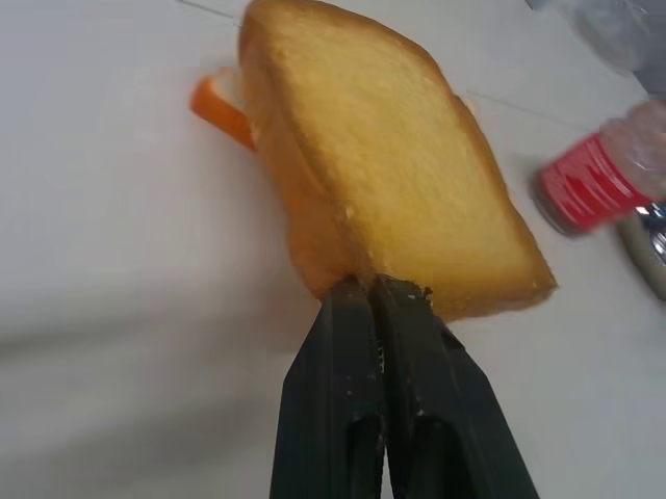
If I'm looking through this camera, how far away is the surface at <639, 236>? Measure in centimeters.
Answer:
It's roughly 31.5 cm from the lens.
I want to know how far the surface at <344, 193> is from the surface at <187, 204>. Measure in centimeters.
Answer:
Roughly 6.5 cm.
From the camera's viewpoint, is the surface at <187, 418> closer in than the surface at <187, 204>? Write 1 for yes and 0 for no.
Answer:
1
